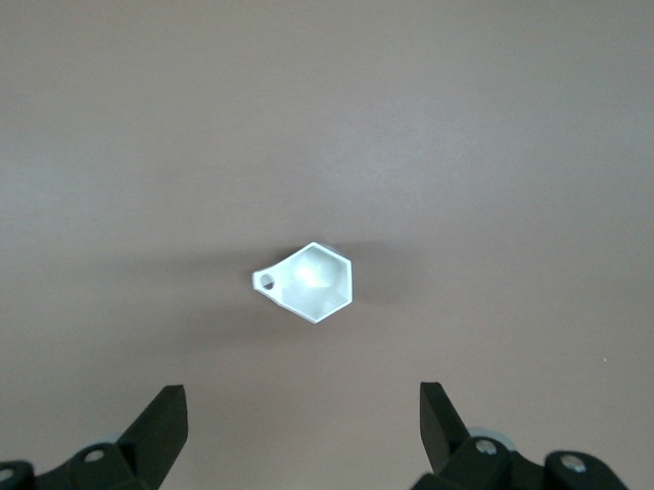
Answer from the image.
How far are pixel (569, 419) and pixel (498, 98) from each other?
1: 18 in 2: 35 in 3: 69 in 4: 137 in
Answer: 1: 18 in
What's the distance to pixel (498, 98) from the camera position?
1: 9 in 2: 19 in 3: 4 in
Answer: 2: 19 in
Report the depth value at pixel (235, 29).
1: 19 in 2: 10 in
Answer: 1: 19 in
